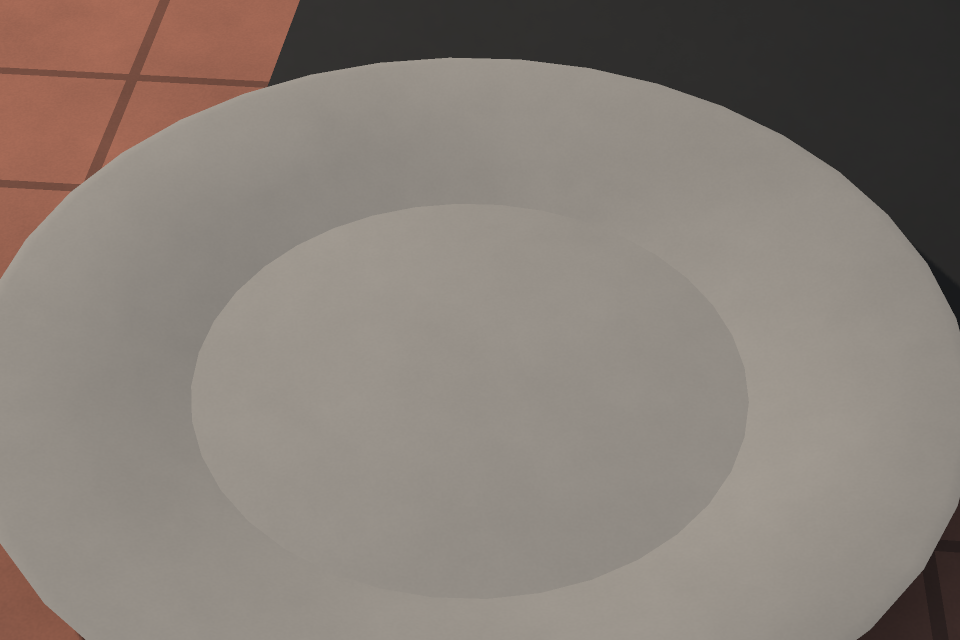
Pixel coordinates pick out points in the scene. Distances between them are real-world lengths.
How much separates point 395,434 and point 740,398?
0.286ft

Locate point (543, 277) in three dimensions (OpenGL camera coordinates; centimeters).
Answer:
(1.7, 1.2, -44.6)

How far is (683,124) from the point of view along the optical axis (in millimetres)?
477

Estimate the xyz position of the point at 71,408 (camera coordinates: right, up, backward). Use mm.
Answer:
(-98, -21, -395)

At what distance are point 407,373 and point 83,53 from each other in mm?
186

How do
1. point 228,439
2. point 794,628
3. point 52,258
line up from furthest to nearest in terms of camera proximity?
1. point 52,258
2. point 228,439
3. point 794,628

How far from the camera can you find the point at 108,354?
16.24 inches

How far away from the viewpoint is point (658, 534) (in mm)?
380

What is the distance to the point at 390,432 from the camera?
403mm

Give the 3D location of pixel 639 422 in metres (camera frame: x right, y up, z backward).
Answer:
(0.039, -0.025, -0.406)

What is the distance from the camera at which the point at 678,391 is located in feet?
1.36

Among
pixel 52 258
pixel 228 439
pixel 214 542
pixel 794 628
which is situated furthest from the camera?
pixel 52 258

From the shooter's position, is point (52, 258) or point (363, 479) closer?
point (363, 479)

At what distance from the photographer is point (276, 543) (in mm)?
377

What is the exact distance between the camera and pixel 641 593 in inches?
14.28

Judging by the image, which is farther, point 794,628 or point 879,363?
point 879,363

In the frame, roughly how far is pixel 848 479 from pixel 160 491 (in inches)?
6.29

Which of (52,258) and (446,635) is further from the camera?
(52,258)

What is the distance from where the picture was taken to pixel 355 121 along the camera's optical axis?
481mm

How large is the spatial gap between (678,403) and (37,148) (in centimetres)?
21.3

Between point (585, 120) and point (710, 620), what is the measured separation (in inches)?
7.09

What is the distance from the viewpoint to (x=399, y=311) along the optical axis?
0.43 metres

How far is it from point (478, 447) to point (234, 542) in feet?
0.21
